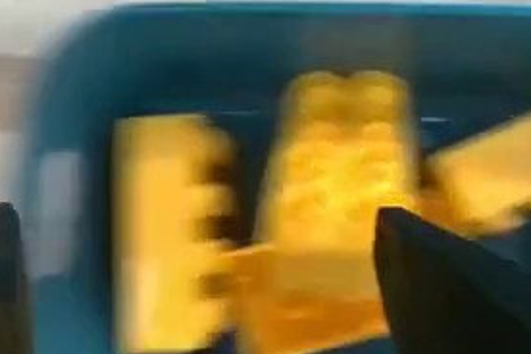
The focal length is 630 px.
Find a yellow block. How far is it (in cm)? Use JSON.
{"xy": [174, 266], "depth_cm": 15.8}
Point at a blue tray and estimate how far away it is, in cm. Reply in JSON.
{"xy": [495, 60], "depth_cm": 16.4}
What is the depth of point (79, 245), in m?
0.17
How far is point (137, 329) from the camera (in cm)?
15.3
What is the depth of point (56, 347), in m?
0.15
